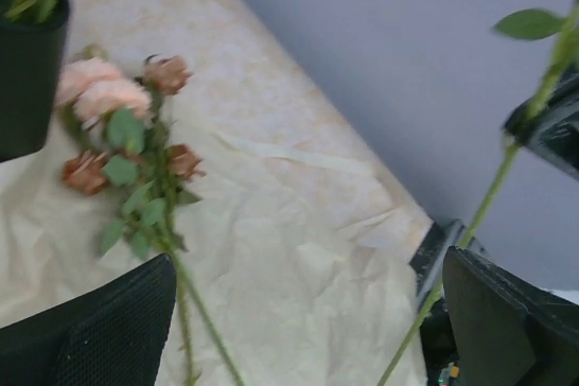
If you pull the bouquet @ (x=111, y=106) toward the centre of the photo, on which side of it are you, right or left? right
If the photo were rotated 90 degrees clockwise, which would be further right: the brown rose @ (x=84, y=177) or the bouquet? the bouquet
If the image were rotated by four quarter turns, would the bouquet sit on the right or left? left
